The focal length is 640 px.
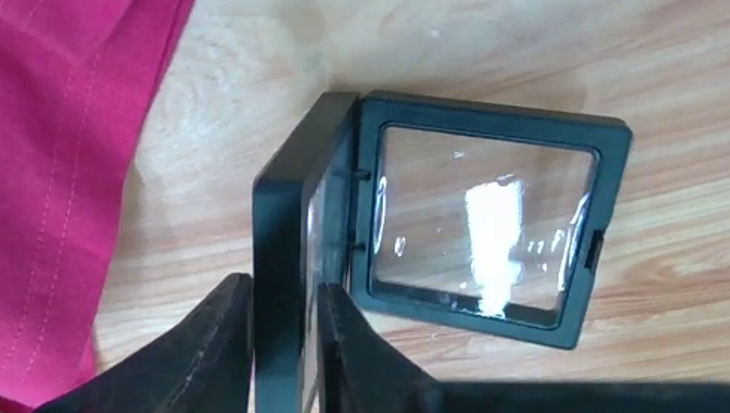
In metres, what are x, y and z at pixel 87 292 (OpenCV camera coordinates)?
(-0.085, 0.026, 0.188)

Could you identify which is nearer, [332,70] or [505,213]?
[332,70]

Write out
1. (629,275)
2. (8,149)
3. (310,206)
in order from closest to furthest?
(310,206), (8,149), (629,275)

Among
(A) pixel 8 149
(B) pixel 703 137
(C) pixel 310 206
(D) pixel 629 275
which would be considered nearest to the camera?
(C) pixel 310 206

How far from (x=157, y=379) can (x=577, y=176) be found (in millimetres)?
152

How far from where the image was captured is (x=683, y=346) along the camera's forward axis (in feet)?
0.783

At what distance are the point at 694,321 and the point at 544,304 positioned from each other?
56 millimetres

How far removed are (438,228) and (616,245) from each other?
58 millimetres

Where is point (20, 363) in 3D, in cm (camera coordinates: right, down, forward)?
(-10.1, 4.6, 17.7)

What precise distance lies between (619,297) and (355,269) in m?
0.094

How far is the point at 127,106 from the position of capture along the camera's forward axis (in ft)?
0.572

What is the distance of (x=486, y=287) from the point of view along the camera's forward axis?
220 millimetres

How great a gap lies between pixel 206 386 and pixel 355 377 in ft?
0.065

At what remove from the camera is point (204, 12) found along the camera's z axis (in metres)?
0.168

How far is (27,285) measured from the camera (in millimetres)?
176

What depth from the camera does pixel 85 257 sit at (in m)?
0.186

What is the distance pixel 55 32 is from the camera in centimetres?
15.0

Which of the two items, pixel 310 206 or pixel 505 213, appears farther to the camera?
pixel 505 213

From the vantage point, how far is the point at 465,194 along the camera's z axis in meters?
0.201

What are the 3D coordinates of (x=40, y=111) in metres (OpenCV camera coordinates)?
(-0.090, -0.026, 0.170)

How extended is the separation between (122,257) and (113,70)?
67mm

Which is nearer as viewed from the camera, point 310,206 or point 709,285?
point 310,206

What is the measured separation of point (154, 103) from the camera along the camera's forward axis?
0.179 metres
